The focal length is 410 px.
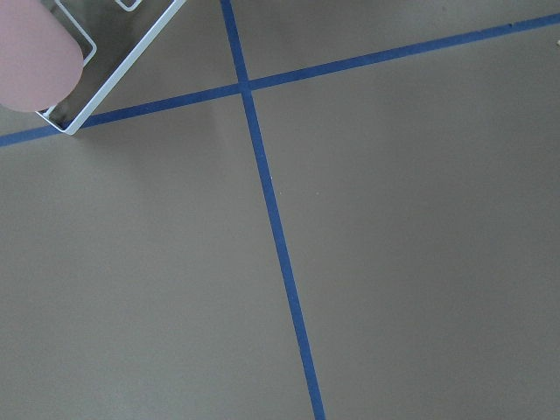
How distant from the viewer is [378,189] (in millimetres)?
392

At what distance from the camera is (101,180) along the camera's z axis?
1.267ft

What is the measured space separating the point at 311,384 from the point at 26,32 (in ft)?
1.208

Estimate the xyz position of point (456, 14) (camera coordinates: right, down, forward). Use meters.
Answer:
(0.171, -0.193, 0.395)

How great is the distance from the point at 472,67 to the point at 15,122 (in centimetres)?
44.3

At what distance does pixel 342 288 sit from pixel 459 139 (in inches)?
7.22

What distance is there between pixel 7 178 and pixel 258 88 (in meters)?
0.253

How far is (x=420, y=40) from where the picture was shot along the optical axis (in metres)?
0.394

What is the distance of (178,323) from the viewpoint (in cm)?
38.6

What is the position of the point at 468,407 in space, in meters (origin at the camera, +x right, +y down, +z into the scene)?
(0.181, 0.188, 0.391)

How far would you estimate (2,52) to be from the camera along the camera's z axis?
268 mm

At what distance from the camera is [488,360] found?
0.392m

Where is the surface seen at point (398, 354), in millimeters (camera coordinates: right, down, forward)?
(113, 137, 390)

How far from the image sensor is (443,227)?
39.3 cm

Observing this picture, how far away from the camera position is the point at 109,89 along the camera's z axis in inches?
15.16

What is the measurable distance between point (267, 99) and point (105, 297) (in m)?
0.244

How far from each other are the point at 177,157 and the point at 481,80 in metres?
0.304

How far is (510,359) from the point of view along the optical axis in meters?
0.392
